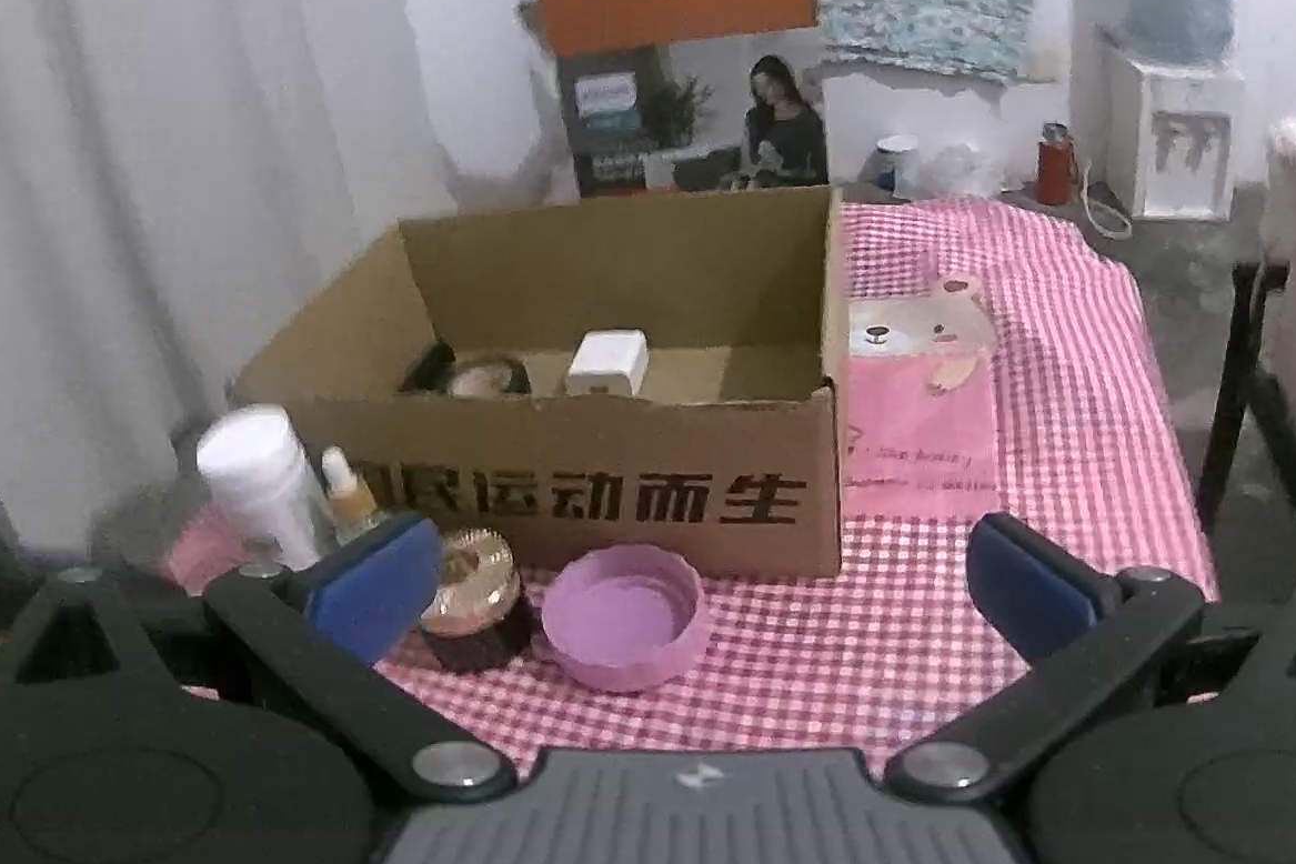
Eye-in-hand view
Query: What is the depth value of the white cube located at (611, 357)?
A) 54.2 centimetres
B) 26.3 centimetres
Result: A) 54.2 centimetres
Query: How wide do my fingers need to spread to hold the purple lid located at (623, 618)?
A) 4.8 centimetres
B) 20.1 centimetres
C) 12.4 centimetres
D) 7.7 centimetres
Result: D) 7.7 centimetres
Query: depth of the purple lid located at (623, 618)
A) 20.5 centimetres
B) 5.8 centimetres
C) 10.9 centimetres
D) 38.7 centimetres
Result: D) 38.7 centimetres
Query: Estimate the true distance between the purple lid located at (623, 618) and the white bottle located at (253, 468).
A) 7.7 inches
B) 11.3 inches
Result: A) 7.7 inches
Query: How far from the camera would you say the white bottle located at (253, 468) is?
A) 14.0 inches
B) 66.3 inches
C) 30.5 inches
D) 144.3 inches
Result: A) 14.0 inches
